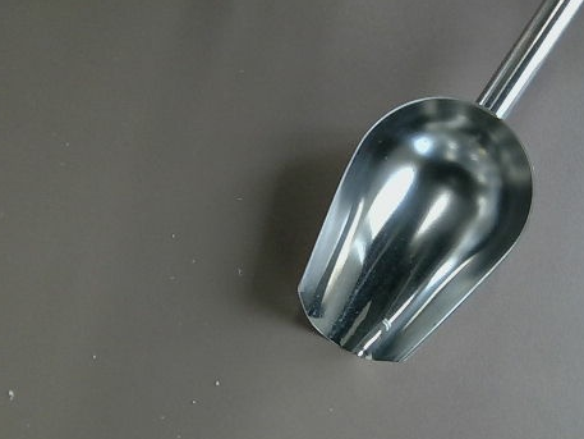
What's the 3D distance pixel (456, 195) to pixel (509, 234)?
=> I get 1.4 inches.
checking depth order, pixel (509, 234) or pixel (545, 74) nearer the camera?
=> Going with pixel (509, 234).
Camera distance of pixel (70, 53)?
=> 14.6 inches.
